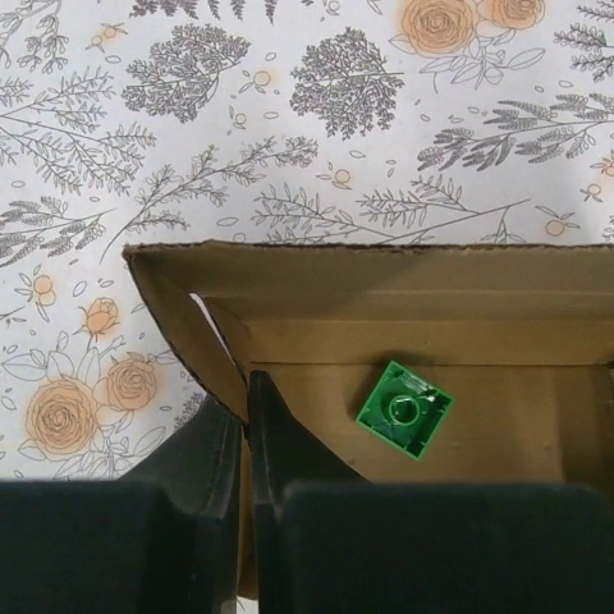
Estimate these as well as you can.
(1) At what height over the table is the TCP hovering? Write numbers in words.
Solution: Thirteen centimetres
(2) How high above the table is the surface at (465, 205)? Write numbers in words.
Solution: Zero centimetres
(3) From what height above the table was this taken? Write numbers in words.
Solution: Twenty-seven centimetres
